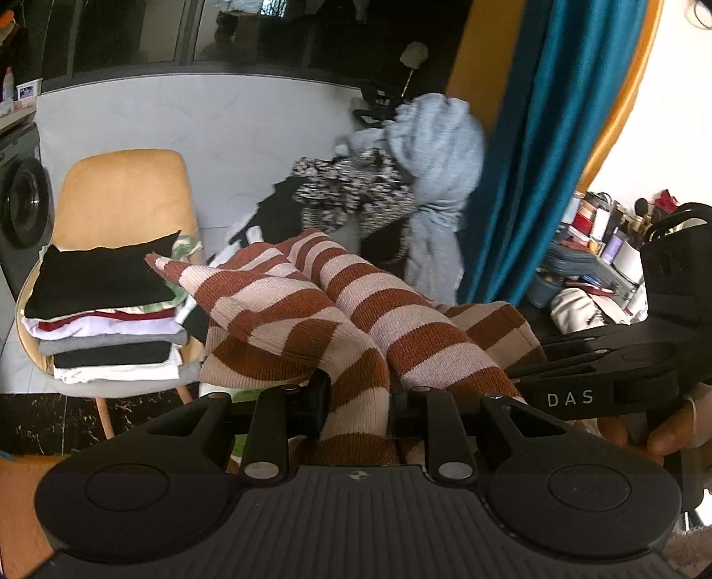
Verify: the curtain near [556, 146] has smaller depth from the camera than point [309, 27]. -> Yep.
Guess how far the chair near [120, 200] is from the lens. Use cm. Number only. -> 73.8
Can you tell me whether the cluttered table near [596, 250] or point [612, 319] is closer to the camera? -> point [612, 319]
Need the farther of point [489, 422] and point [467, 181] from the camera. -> point [467, 181]
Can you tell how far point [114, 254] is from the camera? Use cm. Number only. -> 67.4
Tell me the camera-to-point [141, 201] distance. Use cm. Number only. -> 77.1
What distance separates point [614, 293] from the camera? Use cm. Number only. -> 72.1
